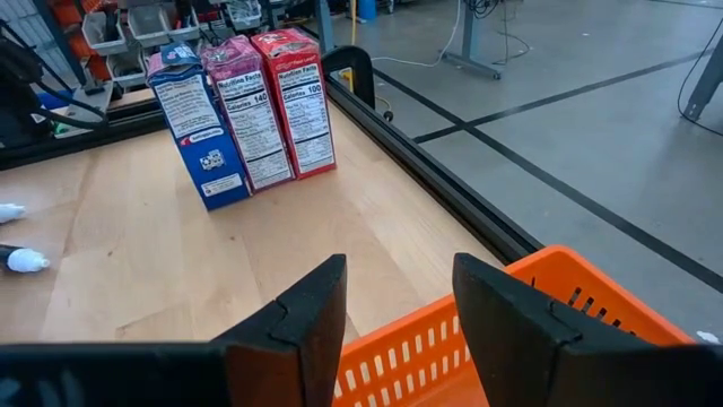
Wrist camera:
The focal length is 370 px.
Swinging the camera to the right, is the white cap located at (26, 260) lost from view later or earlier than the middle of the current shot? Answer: Earlier
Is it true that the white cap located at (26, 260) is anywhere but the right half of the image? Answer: Yes
